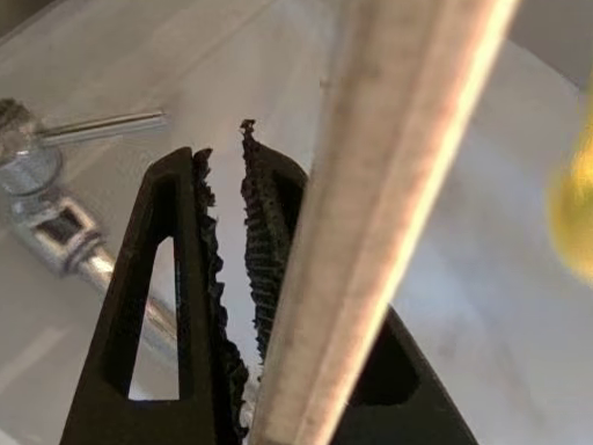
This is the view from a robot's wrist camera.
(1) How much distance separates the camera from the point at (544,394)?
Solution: About 55.5 centimeters.
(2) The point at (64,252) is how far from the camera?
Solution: About 42.5 centimeters.
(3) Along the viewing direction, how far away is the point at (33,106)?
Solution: About 47.9 centimeters.
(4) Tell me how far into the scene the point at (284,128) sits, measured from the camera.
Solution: About 58.6 centimeters.
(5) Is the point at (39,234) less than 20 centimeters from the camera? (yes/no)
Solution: No.
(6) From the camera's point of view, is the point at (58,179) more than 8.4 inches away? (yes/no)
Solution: Yes.
